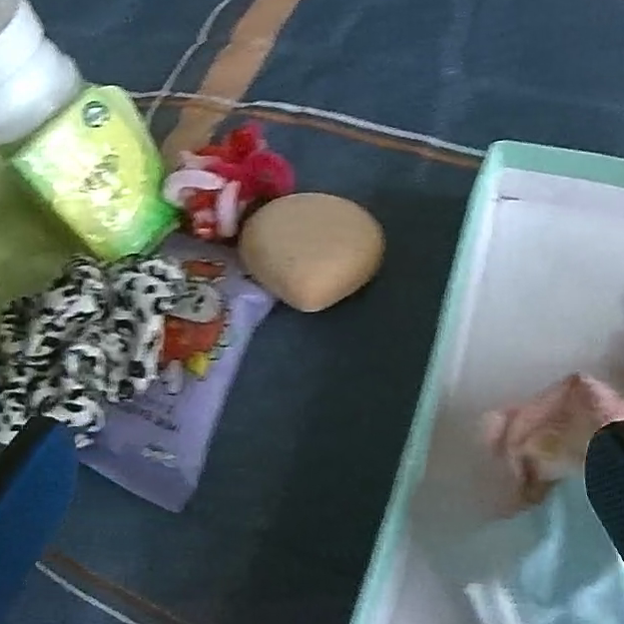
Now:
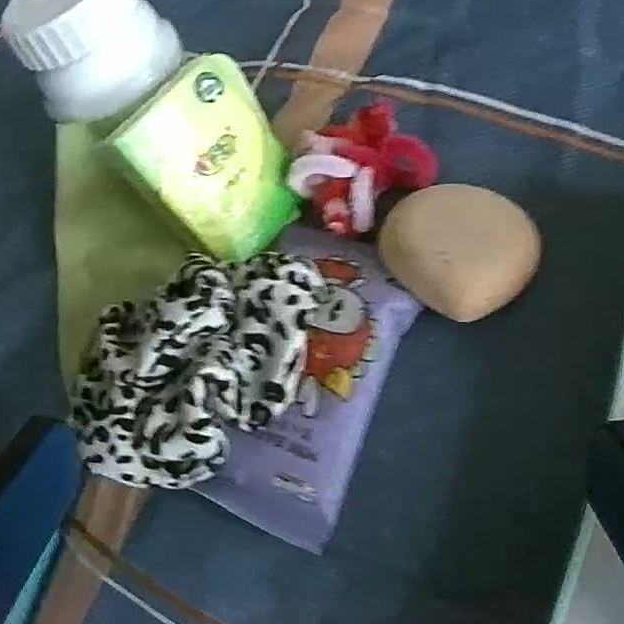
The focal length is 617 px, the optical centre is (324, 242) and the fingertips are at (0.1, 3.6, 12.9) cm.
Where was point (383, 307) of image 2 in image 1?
[238, 299]
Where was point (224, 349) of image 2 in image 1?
[95, 331]
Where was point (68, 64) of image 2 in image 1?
out of view
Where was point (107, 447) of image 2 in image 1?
[2, 417]
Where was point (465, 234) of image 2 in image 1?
[311, 235]
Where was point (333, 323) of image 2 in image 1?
[195, 314]
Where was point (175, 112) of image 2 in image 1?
[67, 136]
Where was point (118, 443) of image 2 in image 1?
[11, 414]
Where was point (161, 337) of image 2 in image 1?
[44, 322]
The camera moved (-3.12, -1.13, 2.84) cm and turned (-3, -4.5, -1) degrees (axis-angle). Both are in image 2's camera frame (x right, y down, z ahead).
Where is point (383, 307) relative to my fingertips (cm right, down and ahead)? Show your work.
Match in image 1: (238, 299)
Lens distortion: small
Without the rotation = (238, 299) rotated by (3, 4.5, 1) degrees = (286, 265)
Disparity in x = 286 − 383 = -97 px
Pixels from centre = 286 − 324 = -38 px
Depth = (focal length × move right − pixels from centre × move ahead) ÷ disparity = (617 × (-3.12) − (-38) × 2.84) ÷ (-97) = (-1925.04 − (-107.92)) ÷ (-97) = -1817.12 ÷ (-97) = 18.7 cm
Right of the camera = (x − centre x) × depth ÷ focal length = (383 − 324) × 18.7 ÷ 617 = 1.8 cm
Down from the camera = (y − centre y) × depth ÷ focal length = (307 − 242) × 18.7 ÷ 617 = 2.0 cm
From the fingertips = (right, down, depth) − fingertips = (1.8, 2.0, 18.7) − (0.1, 3.6, 12.9) = (1.7, -1.6, 5.8) cm
Between the fingers? no
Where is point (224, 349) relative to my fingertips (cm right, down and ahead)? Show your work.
Match in image 1: (95, 331)
Lens distortion: too large to triangulate
Depth ≈ 15.9 cm
Right of the camera = (x − centre x) × depth ÷ focal length = (224 − 324) × 15.9 ÷ 617 = -2.6 cm
Down from the camera = (y − centre y) × depth ÷ focal length = (349 − 242) × 15.9 ÷ 617 = 2.8 cm
From the fingertips = (right, down, depth) − fingertips = (-2.6, 2.8, 15.9) − (0.1, 3.6, 12.9) = (-2.7, -0.8, 3.0) cm
Between the fingers? no
